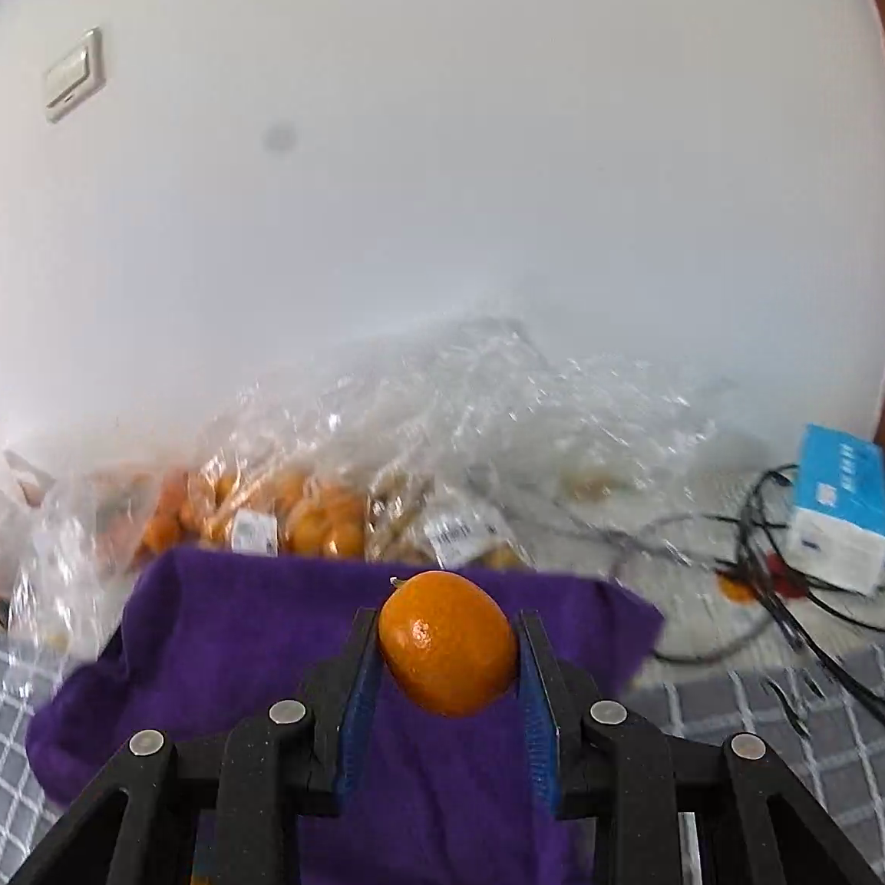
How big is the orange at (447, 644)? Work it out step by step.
Real size ~ 3.4 cm
Edge pixels: (406, 582), (487, 704)
Apparent size = sqrt((487 - 406)**2 + (704 - 582)**2) = 146 px
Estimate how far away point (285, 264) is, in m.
0.34
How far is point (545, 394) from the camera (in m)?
0.32
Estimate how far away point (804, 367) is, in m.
0.34
